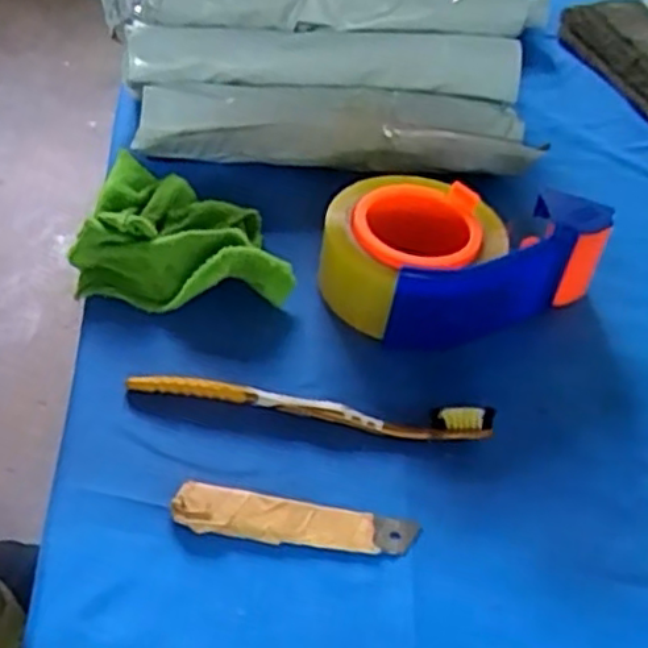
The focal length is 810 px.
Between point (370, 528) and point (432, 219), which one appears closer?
point (370, 528)

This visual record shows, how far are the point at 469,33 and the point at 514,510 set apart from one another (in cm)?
33.6

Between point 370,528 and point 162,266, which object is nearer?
point 370,528

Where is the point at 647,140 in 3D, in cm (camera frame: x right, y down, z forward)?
(25.3, -14.5, 64.8)

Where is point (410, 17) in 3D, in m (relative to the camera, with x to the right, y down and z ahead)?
(0.060, -0.214, 0.560)

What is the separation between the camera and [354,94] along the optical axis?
554mm

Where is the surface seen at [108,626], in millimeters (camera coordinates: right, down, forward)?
(-88, 123, 336)

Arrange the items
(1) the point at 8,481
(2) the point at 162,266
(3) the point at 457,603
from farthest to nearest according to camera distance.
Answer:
(1) the point at 8,481, (2) the point at 162,266, (3) the point at 457,603

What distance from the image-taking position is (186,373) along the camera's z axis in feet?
1.39

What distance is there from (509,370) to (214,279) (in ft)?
0.56

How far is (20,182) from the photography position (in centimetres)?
154.2

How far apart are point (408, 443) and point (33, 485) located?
837 mm

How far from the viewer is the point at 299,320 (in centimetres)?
47.0

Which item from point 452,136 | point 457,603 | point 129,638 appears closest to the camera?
point 129,638

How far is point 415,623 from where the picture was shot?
14.09 inches

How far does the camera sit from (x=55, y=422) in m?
1.16

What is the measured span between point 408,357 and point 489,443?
0.07 m

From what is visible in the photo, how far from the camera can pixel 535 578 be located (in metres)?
0.38

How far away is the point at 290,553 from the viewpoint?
0.37 m

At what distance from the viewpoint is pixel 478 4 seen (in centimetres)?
56.1

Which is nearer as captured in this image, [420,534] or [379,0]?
[420,534]

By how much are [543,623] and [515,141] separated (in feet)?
1.02

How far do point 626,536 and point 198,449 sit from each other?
20.8 cm
